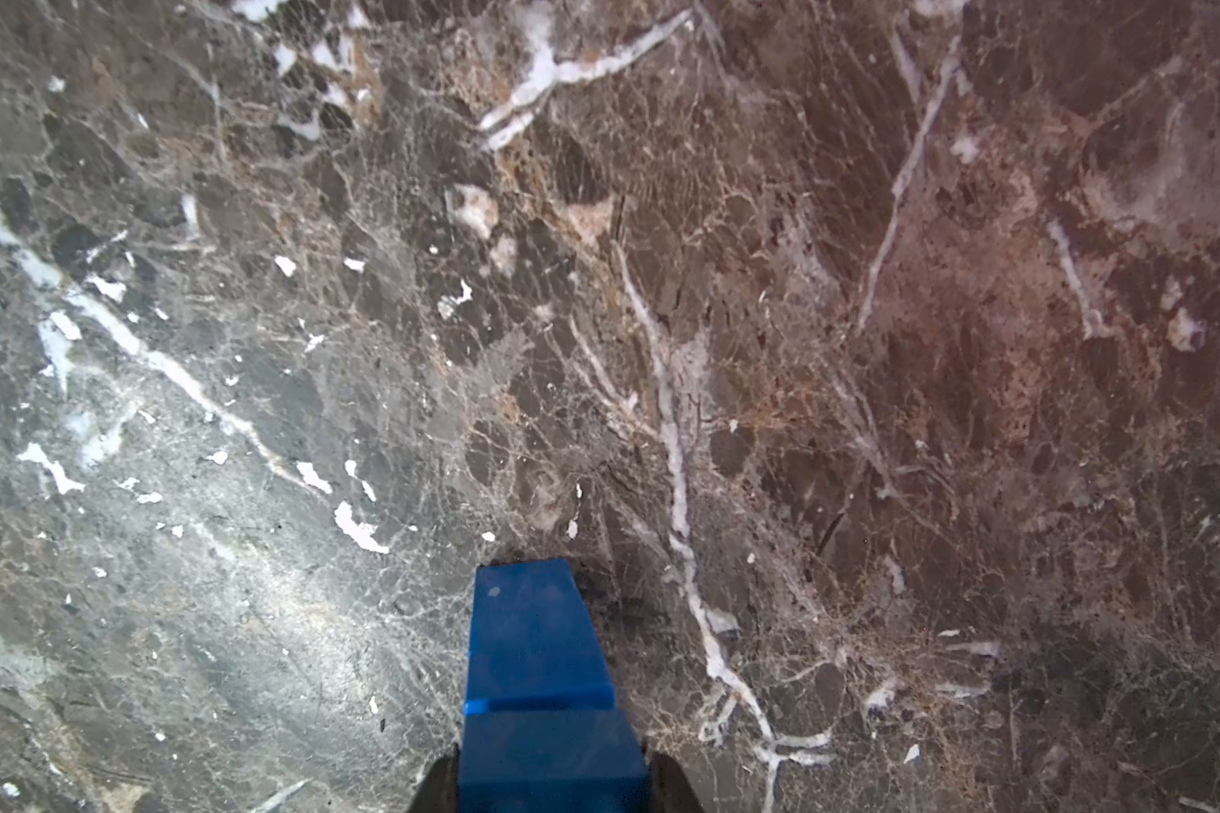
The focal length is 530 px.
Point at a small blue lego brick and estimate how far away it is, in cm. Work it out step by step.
Position in the image: (534, 645)
Edge pixels: (470, 639), (595, 633)
Span in the image = sqrt((595 - 470)**2 + (639 - 633)**2) = 125 px
True span ~ 3.2 cm
Depth = focal length * true span / span in the image = 530 * 3.2 / 125 = 13.6 cm
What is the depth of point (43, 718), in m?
0.177
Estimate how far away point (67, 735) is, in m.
0.179
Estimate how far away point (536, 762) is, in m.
0.089
